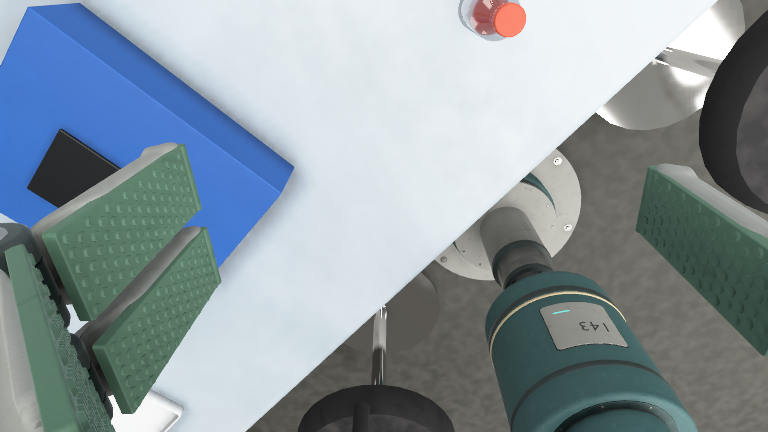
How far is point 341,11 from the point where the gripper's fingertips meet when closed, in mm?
457

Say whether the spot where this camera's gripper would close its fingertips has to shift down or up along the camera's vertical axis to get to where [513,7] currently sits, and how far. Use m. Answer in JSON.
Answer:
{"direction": "up", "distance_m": 0.176}

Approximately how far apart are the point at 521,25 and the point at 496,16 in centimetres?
2.4

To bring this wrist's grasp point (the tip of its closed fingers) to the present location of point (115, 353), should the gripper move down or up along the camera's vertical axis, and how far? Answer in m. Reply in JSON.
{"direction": "down", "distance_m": 0.041}

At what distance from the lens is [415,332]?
1.760 metres

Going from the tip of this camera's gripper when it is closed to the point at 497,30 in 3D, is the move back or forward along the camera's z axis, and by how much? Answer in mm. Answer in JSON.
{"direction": "forward", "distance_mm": 231}

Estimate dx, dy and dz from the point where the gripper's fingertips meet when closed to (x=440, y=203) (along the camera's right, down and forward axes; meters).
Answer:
(0.070, -0.015, 0.497)

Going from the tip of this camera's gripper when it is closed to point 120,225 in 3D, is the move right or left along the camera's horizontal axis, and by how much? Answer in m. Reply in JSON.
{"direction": "left", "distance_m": 0.087}

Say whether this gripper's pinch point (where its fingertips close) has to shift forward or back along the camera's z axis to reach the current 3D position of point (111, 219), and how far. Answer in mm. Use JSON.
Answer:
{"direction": "back", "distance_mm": 49}

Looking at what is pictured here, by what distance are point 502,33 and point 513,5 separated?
0.92 inches

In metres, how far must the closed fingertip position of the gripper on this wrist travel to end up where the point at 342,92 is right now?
0.458

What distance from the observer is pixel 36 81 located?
0.510 metres

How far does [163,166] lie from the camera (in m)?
0.153

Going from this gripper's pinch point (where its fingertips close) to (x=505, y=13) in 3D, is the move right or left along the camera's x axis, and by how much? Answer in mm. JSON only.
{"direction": "right", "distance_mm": 93}

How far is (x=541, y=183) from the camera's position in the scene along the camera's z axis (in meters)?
1.478

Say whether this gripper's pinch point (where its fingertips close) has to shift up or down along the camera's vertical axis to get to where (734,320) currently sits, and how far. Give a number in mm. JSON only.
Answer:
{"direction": "down", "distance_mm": 31}

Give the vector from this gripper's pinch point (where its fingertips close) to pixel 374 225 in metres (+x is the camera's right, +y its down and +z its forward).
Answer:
(-0.027, 0.017, 0.515)

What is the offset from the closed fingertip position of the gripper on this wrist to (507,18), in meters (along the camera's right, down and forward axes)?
(0.095, -0.169, 0.226)

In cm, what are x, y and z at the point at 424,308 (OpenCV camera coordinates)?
(14.9, 34.1, 170.6)

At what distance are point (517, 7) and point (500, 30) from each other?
22mm
